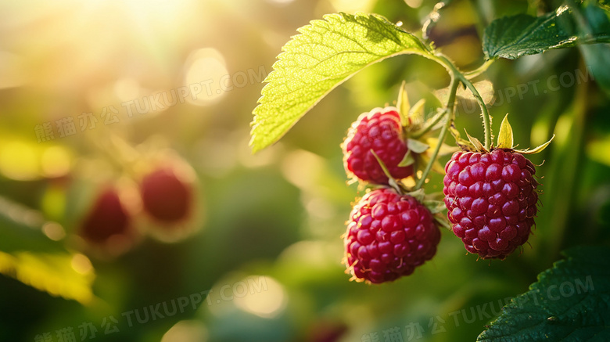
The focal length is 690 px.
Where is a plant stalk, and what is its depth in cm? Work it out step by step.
Location: (443, 130)
Opposite edges: (421, 188), (453, 72)
Apparent span = sqrt((453 - 421)**2 + (188 - 72)**2) = 120 px
Real span ~ 2.5 cm
Depth = focal length * real span / apparent span = 690 * 2.5 / 120 = 14.4 cm
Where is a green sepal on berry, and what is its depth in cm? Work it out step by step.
Location: (501, 141)
Opposite edges: (453, 137), (550, 143)
Apparent span = sqrt((550 - 453)**2 + (143 - 137)**2) = 97 px
Real span ~ 2.0 cm
Depth = focal length * real span / apparent span = 690 * 2.0 / 97 = 14.2 cm
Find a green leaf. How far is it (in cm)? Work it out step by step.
Location: (324, 66)
Opposite edges: (252, 123), (388, 21)
Apparent span = sqrt((388 - 252)**2 + (123 - 21)**2) = 170 px
Real span ~ 3.5 cm
Depth = focal length * real span / apparent span = 690 * 3.5 / 170 = 14.2 cm
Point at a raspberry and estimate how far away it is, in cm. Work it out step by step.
Location: (490, 200)
Opposite edges: (484, 153), (499, 258)
Apparent span = sqrt((499 - 484)**2 + (258 - 153)**2) = 106 px
Real span ~ 2.1 cm
Depth = focal length * real span / apparent span = 690 * 2.1 / 106 = 13.7 cm
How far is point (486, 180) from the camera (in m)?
0.14
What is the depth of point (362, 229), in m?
0.16
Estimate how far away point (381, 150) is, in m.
0.16
